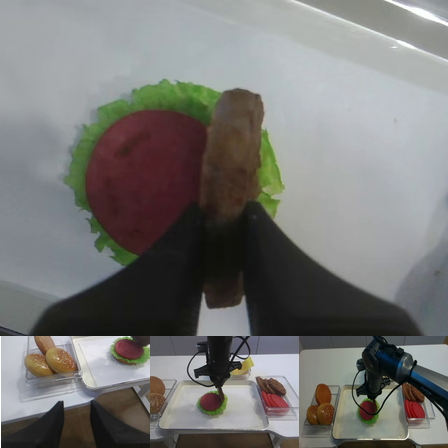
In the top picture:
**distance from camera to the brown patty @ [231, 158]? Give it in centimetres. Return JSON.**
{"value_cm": 10.6}

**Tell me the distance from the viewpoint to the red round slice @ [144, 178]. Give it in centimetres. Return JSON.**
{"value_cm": 18.4}

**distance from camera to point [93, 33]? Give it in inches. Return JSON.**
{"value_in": 8.2}

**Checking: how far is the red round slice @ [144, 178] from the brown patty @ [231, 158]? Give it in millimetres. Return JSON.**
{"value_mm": 91}

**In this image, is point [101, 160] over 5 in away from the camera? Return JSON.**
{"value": true}

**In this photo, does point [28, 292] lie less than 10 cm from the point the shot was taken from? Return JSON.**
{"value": false}

